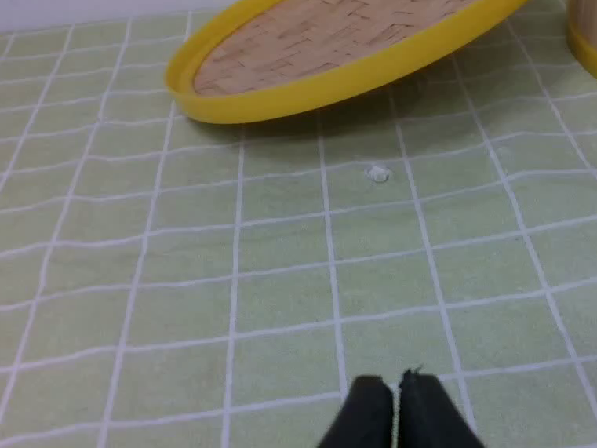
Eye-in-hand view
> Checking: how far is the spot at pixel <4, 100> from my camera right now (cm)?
~52.3 cm
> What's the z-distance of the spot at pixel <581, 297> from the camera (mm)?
~299 mm
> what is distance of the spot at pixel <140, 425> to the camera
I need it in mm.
~289 mm
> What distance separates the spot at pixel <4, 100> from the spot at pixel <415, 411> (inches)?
~19.3 in
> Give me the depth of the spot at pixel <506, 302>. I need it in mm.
~305 mm
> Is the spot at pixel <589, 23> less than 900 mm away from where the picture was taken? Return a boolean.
true
